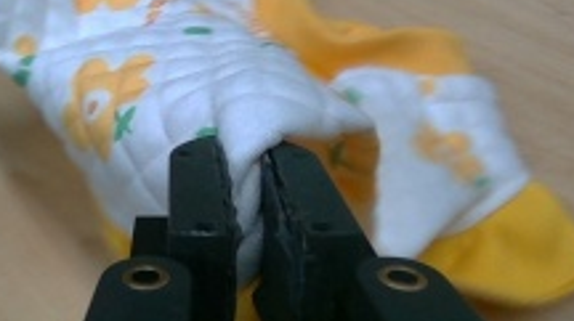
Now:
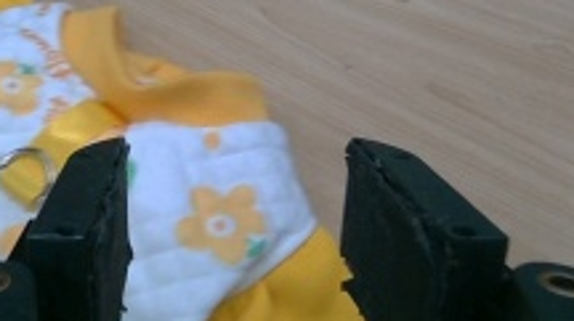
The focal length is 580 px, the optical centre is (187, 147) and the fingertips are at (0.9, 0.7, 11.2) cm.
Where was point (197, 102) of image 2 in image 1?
[400, 55]
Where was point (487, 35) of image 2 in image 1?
out of view
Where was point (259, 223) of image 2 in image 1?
[475, 166]
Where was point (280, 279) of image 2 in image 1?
[501, 222]
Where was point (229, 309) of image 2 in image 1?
[456, 244]
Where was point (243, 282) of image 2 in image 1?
[464, 222]
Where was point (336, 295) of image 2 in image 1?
[561, 241]
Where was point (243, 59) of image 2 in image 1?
[444, 11]
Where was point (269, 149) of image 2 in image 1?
[479, 103]
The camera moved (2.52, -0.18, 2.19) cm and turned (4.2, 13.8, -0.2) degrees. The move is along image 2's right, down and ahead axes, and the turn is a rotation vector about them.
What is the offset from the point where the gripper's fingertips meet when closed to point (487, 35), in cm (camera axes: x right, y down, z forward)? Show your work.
Match in image 1: out of view, so can't triangulate
Estimated depth: about 27.4 cm
Right of the camera: about 14.3 cm
Down from the camera: about -5.4 cm
From the fingertips = (right, down, depth) - fingertips = (14.3, -5.4, 27.4) - (0.9, 0.7, 11.2) = (13.4, -6.1, 16.2) cm
Is that point where the fingertips would close? no
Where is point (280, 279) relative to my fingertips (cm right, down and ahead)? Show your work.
Match in image 1: (501, 222)
Lens distortion: small
Without the rotation = (501, 222) rotated by (-4.2, -13.8, 0.2) degrees = (341, 258)
Shift in x = 341 - 280 = 61 px
Pixels from centre = 341 - 187 = 154 px
Depth = (focal length * move right - pixels from centre * move ahead) / shift = (580 * 2.52 - 154 * 2.19) / 61 = (1461.6 - 337.26) / 61 = 1124.34 / 61 = 18.4 cm
Right of the camera = (x - centre x) * depth / focal length = (280 - 187) * 18.4 / 580 = 3.0 cm
Down from the camera = (y - centre y) * depth / focal length = (279 - 147) * 18.4 / 580 = 4.2 cm
From the fingertips = (right, down, depth) - fingertips = (3.0, 4.2, 18.4) - (0.9, 0.7, 11.2) = (2.1, 3.5, 7.2) cm
Is that point where the fingertips would close? no
